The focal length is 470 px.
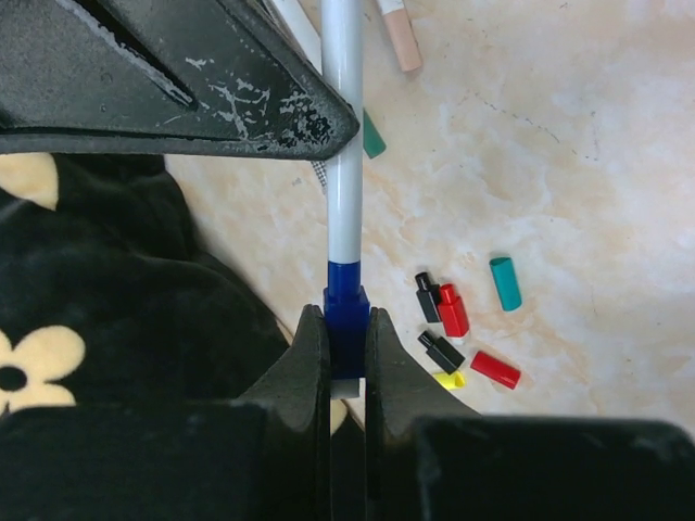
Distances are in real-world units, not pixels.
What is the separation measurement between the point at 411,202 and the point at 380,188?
23 mm

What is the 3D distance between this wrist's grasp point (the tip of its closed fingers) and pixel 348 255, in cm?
3.4

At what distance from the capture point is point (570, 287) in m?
0.254

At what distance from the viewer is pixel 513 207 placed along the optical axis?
0.254m

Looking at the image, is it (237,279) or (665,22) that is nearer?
(665,22)

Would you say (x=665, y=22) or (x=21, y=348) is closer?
(x=665, y=22)

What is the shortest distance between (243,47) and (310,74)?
0.014m

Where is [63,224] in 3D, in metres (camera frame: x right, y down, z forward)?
(-0.220, -0.028, 0.363)

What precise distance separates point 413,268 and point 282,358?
0.222 meters

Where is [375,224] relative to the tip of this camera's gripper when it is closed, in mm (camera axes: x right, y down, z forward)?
(17, -44, 168)

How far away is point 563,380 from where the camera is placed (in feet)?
0.923

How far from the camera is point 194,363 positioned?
0.386 m

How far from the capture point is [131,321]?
0.371m

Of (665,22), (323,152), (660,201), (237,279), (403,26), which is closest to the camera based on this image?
(323,152)

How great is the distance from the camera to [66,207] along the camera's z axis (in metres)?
0.366

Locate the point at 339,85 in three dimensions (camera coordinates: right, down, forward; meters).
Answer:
(-0.002, -0.040, 0.107)

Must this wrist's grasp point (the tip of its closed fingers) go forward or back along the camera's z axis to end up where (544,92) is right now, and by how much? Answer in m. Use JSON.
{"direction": "forward", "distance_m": 0.072}

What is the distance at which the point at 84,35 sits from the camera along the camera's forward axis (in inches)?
3.66

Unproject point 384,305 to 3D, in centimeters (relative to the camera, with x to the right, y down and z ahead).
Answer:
(2.8, 3.3, 34.6)

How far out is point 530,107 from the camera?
0.228 metres

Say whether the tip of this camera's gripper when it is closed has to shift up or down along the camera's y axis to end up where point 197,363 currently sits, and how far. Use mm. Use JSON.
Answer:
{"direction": "down", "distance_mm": 65}

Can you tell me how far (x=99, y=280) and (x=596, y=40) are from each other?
360mm

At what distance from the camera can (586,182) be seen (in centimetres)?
22.6

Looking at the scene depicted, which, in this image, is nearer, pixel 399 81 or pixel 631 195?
pixel 631 195

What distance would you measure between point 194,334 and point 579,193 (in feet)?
0.999

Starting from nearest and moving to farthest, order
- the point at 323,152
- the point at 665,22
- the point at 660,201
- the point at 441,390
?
the point at 441,390, the point at 323,152, the point at 665,22, the point at 660,201

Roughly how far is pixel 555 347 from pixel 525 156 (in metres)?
0.116
